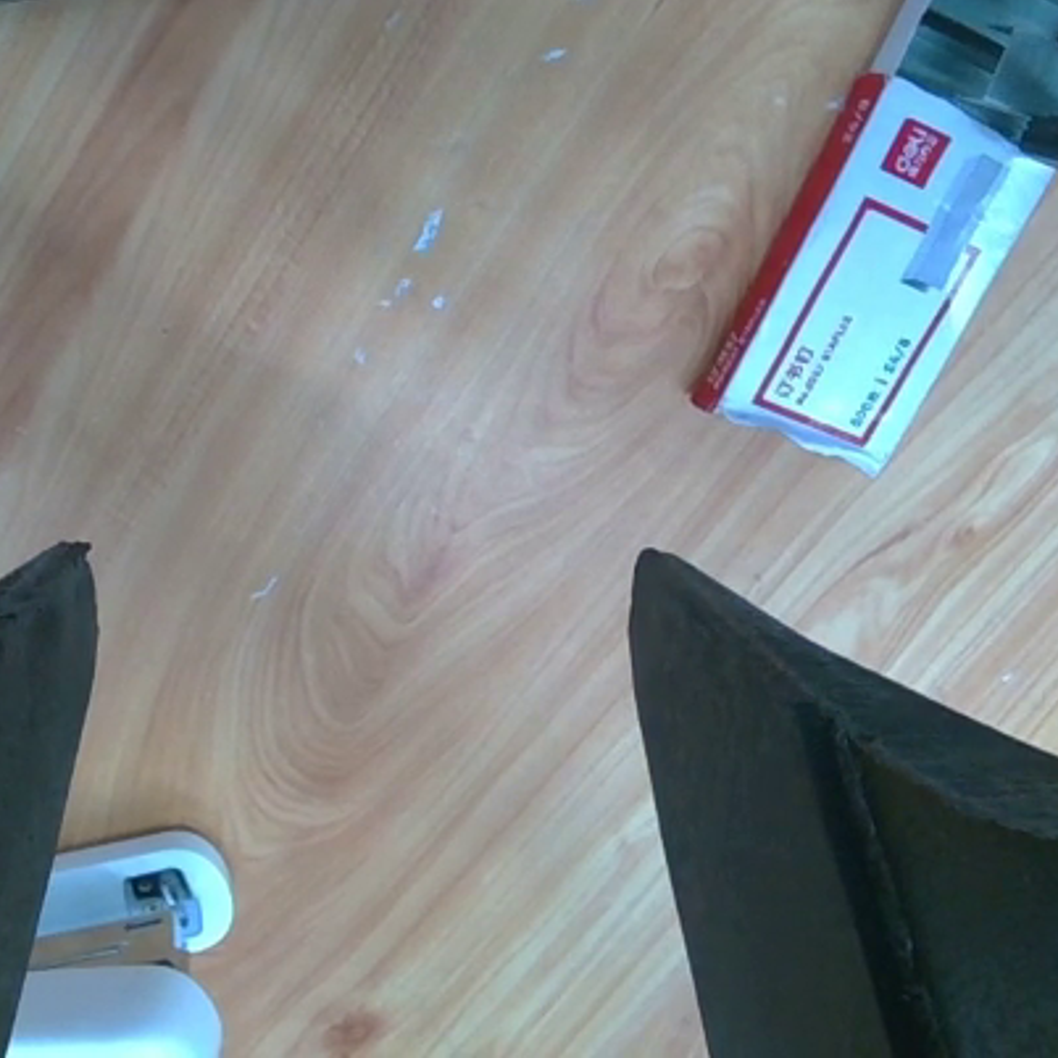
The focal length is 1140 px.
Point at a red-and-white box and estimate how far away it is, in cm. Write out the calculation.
Position in the image: (919, 196)
Opposite edges: (843, 109), (1027, 216)
Apparent size = sqrt((1027 - 843)^2 + (216 - 109)^2) = 213 px
True size: about 4.0 cm
Distance = focal length * true size / apparent size = 1140 * 4.0 / 213 = 21.4 cm
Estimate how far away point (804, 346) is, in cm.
21.4
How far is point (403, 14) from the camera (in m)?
0.196
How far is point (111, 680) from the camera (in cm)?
23.7
